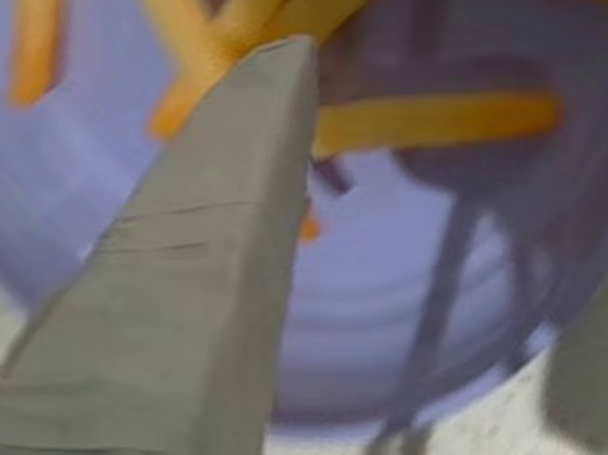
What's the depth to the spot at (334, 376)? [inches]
7.7 in.
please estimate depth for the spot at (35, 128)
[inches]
9.1 in.
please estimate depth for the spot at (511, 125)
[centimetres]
16.5 cm.
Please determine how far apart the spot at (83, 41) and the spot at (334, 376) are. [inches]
3.5 in.
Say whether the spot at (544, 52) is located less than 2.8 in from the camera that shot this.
No.
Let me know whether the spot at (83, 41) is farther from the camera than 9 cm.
Yes.
